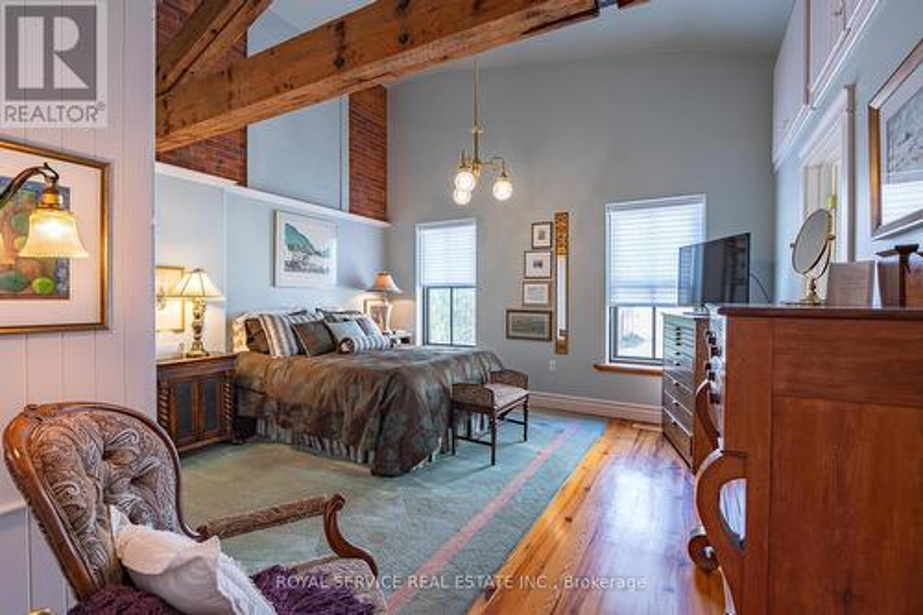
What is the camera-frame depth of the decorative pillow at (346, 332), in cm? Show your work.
Opposite edges: (326, 322), (366, 337)
Physical size across the view ≈ 41.3 cm
Size in the image = √((366 - 326)² + (337 - 322)²) = 43 px
Focal length ≈ 460 px
Distance = focal length × physical size / size in the image = 460 × 41.3 / 43 = 441.8 cm
